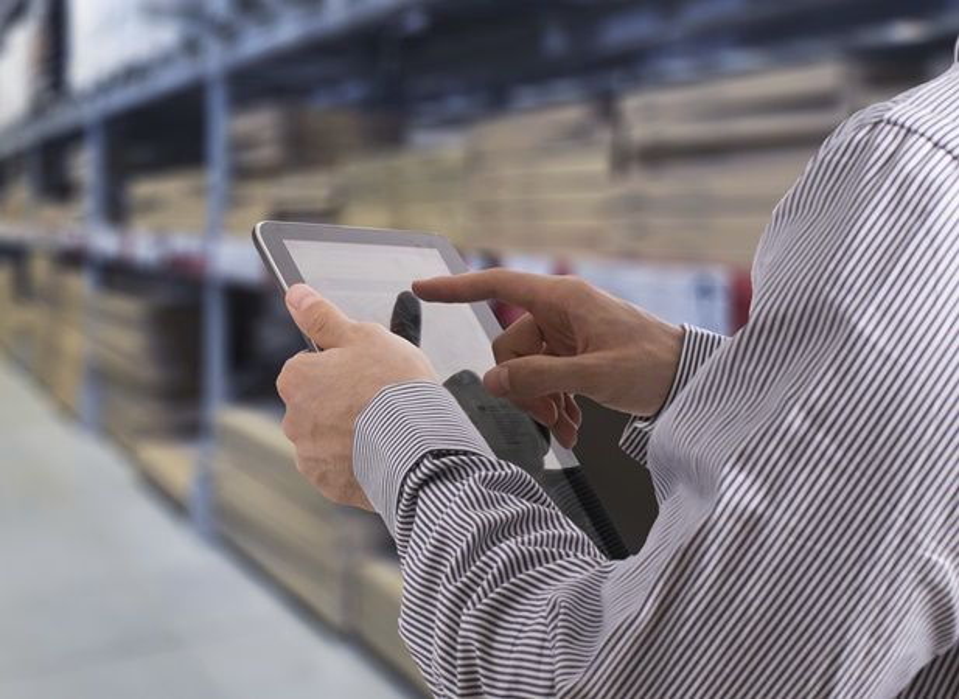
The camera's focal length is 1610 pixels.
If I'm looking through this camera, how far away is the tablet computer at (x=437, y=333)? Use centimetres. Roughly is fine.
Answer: roughly 94 cm
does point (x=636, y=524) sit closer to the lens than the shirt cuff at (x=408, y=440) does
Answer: no
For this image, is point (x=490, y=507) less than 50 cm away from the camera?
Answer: no
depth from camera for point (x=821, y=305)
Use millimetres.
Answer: roughly 667 mm
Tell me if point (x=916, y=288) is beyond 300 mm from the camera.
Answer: yes
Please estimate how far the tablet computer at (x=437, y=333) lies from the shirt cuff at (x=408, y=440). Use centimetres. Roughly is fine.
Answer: roughly 15 cm
